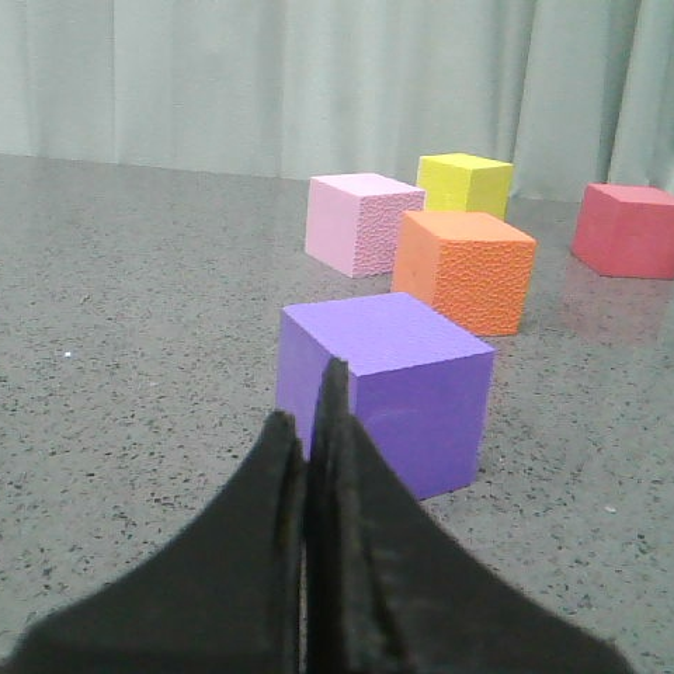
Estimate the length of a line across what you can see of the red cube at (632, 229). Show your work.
Real span ≈ 7.3 cm
Edge pixels: (621, 276), (643, 187)
Span in the image = √((643 - 621)² + (276 - 187)²) = 92 px
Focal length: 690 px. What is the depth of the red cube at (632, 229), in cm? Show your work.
Distance from the camera = focal length · real span / span in the image = 690 · 7.3 / 92 = 54.8 cm
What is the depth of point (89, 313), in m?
0.392
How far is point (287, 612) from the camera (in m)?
0.071
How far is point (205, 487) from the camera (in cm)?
25.6
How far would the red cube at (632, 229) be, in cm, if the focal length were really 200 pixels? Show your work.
Distance from the camera = focal length · real span / span in the image = 200 · 7.3 / 92 = 15.9 cm
